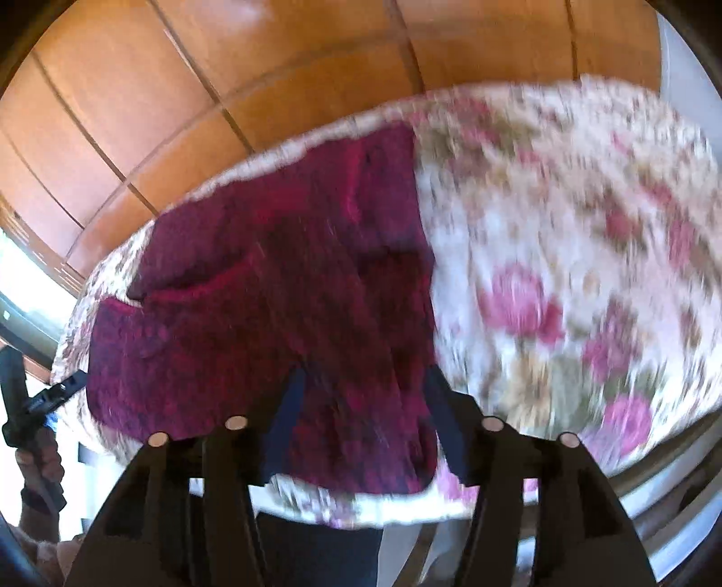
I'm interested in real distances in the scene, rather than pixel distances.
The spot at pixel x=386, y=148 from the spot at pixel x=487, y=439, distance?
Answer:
approx. 25.7cm
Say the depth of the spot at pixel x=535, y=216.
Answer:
approx. 20.9cm
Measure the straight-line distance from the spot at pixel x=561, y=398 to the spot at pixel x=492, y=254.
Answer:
approx. 12.2cm
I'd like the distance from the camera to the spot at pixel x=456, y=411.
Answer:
approx. 8.0cm
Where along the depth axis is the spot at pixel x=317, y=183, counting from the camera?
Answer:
approx. 22.6cm
